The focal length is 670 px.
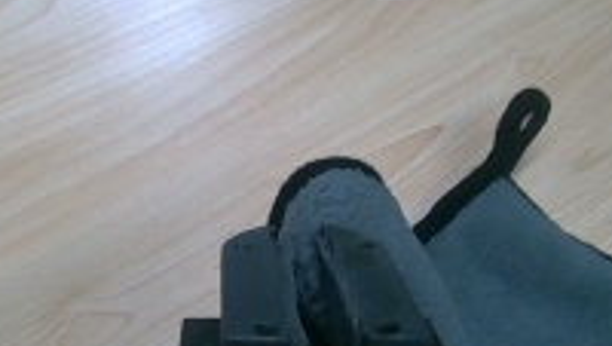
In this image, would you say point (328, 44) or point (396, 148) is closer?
point (396, 148)

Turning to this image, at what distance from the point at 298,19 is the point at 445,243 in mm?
147

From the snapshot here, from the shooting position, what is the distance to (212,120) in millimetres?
299

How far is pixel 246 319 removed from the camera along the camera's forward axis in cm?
8.4

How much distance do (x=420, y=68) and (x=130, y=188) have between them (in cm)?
16.1

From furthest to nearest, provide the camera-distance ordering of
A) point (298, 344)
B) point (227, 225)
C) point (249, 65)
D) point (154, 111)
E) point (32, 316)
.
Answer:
point (249, 65) → point (154, 111) → point (227, 225) → point (32, 316) → point (298, 344)

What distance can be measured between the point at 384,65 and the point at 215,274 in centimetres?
15.0

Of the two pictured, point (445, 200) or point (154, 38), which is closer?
point (445, 200)

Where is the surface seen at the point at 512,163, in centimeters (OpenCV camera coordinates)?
(8.7, -0.3, 29.6)

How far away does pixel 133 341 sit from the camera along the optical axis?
0.225 m

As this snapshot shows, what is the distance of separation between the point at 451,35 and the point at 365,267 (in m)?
0.291

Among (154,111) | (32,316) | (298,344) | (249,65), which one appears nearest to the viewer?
(298,344)

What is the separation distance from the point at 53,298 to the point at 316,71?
0.553 feet

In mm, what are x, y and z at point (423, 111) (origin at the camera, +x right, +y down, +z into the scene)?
(55, -28, 328)

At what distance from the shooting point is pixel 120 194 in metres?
0.264

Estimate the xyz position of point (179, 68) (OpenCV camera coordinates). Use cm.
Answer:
(-6.1, -4.9, 31.6)

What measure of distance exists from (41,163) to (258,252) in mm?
186

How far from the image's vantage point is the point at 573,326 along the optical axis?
0.857 ft

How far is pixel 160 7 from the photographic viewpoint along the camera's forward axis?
0.342m

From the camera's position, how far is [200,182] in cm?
27.6

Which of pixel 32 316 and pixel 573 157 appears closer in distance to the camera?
pixel 32 316

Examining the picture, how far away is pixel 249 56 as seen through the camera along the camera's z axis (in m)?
0.330

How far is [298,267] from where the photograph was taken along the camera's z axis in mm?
112
